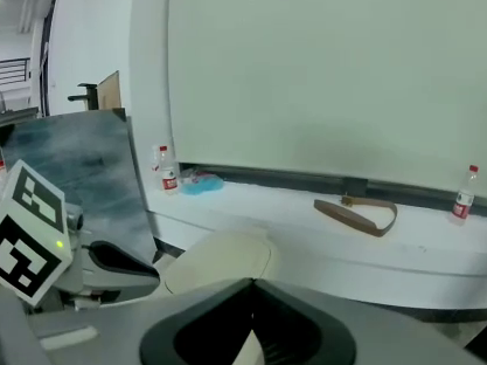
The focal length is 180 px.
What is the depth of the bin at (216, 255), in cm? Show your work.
Real size ≈ 25.9 cm
Edges: (166, 268), (276, 249)
Size in the image = √((276 - 166)² + (268 - 249)²) = 112 px
Depth = focal length × real size / size in the image = 180 × 25.9 / 112 = 41.6 cm
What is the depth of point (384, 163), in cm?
54.6
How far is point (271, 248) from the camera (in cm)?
42.4
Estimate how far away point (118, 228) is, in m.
0.673
